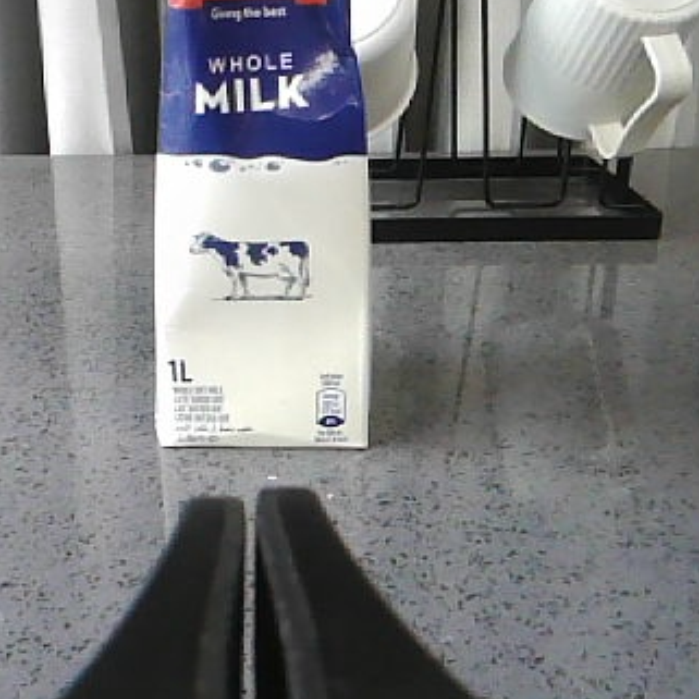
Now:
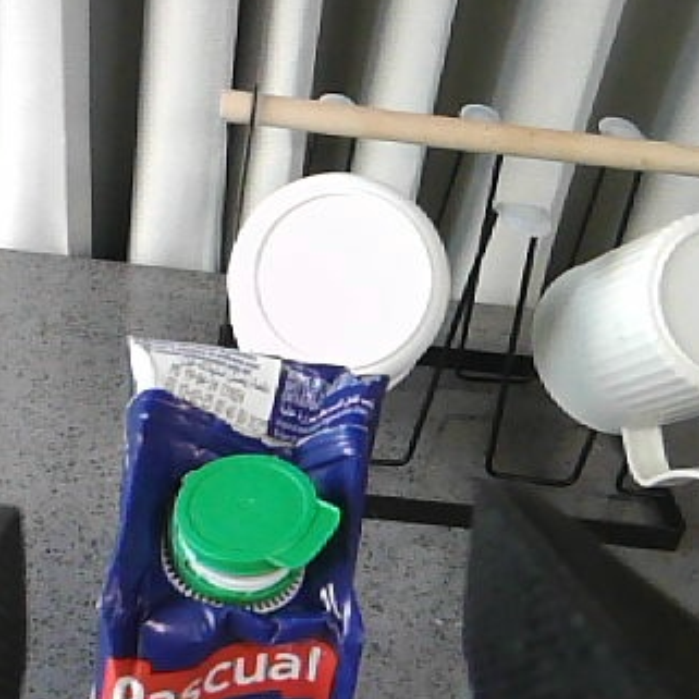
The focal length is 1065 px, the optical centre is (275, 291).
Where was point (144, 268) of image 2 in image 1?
hidden
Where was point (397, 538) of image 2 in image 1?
[415, 247]
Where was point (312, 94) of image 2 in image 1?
out of view
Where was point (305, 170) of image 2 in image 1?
hidden
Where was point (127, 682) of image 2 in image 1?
out of view
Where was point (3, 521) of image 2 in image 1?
on the gripper
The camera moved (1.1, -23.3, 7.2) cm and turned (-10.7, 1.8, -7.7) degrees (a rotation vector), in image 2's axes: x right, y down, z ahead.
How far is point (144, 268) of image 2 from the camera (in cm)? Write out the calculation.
Match in image 1: hidden, so can't triangulate
Estimated depth ≈ 66.0 cm
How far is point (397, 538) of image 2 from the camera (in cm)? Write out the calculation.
Match in image 1: (415, 247)
Lens distortion: small
Without the rotation = (415, 247) rotated by (10.7, -1.8, 7.7) degrees = (402, 63)
Parallax in y = 63 - 538 = -475 px
Pixels from centre = 63 - 291 = -228 px
Depth = (focal length · move down - pixels from centre · move ahead) / parallax = (1065 · (-23.3) - (-228) · 7.2) / (-475) = (-24814.5 - (-1641.6)) / (-475) = -23172.9 / (-475) = 48.8 cm
